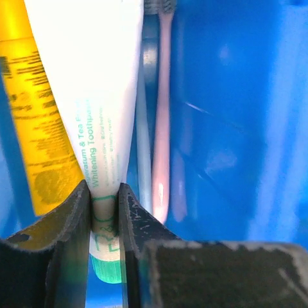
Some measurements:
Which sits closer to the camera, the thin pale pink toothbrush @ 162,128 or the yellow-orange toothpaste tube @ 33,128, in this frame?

The yellow-orange toothpaste tube

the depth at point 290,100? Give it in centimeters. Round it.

12 cm

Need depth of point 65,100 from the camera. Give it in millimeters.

112 mm

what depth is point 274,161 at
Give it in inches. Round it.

5 in

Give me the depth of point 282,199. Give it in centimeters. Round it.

14 cm

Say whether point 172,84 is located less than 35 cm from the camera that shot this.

Yes

